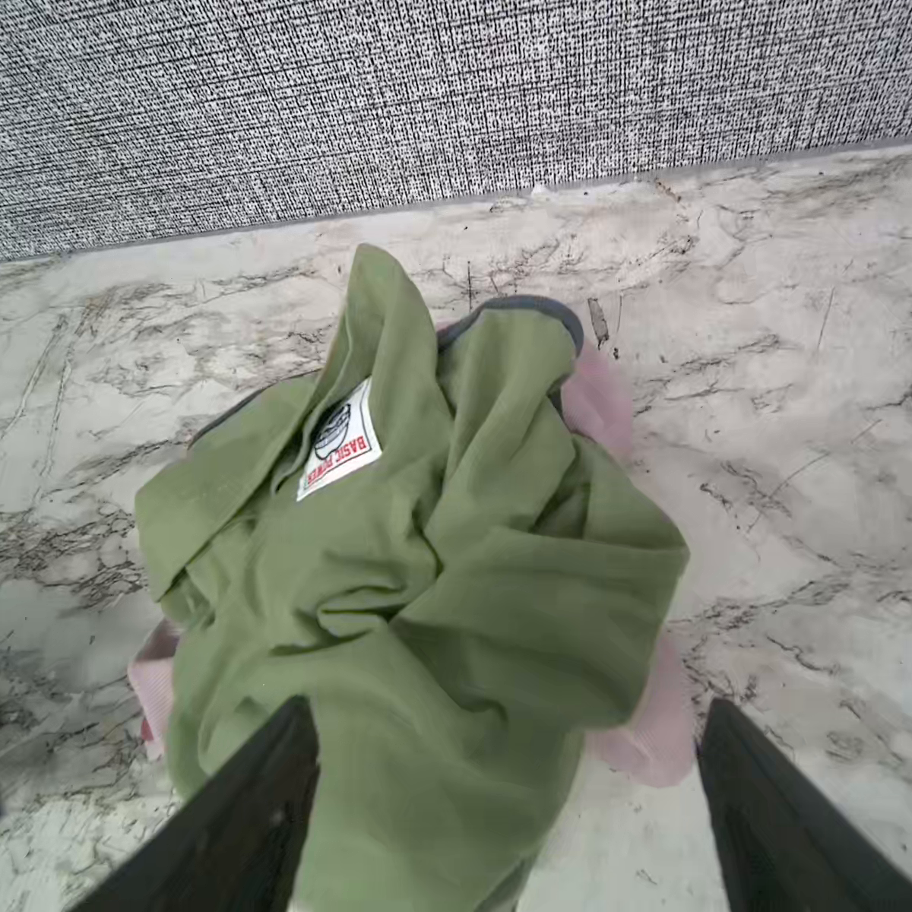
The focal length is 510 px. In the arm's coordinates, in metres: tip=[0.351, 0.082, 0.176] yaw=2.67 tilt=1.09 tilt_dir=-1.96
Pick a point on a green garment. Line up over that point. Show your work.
Green garment: pixel (449, 596)
Where the gripper would land: (542, 760)
Offset right in the image ≈ -0.023 m
Offset up in the image ≈ 0.038 m
Image right, in the arm's axes = (cos(yaw), sin(yaw)) = (cos(2.67), sin(2.67)) = (-0.891, 0.454)
Image up, in the arm's axes = (-sin(yaw), cos(yaw)) = (-0.454, -0.891)
Move = offset right × image right + offset up × image up = -0.023 × (-0.891, 0.454) + 0.038 × (-0.454, -0.891) = (0.003, -0.044) m
Goal = tip + move = (0.351, 0.082) + (0.003, -0.044) = (0.354, 0.038) m
Distance to move = √(0.003² + (-0.044)²) = 0.044 m
Lined up before the move (within 0.02 m)? 0.044 ≥ 0.02, so no
